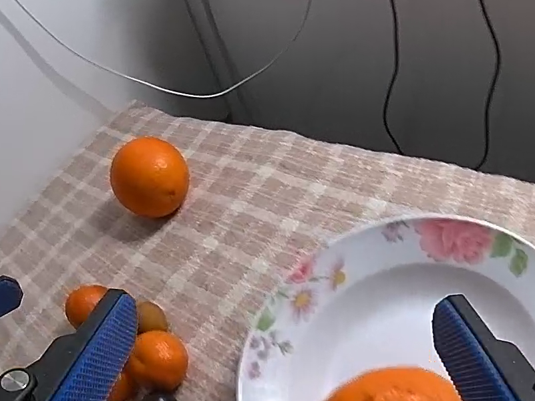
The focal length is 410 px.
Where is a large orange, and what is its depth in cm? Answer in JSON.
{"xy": [147, 175], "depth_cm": 30.7}
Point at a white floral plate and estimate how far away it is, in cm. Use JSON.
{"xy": [351, 311], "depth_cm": 22.1}
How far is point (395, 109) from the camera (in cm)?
46.1
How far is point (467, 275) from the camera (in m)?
0.21
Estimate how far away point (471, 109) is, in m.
0.40
